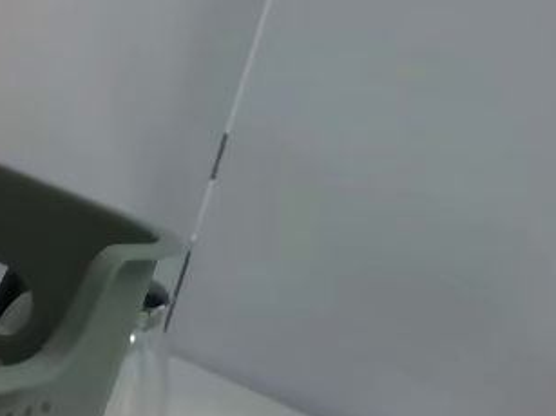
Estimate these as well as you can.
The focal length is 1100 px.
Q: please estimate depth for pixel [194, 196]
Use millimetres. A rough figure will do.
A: 959 mm
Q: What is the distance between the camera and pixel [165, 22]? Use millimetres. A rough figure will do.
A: 839 mm
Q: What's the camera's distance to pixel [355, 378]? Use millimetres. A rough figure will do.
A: 914 mm
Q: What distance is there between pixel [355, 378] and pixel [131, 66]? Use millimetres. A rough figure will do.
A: 318 mm
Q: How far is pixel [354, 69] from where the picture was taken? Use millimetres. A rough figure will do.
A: 914 mm
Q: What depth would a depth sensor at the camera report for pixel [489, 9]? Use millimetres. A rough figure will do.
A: 883 mm
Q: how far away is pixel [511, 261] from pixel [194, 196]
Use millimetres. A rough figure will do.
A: 276 mm
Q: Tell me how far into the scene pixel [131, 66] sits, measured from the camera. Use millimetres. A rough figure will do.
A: 814 mm
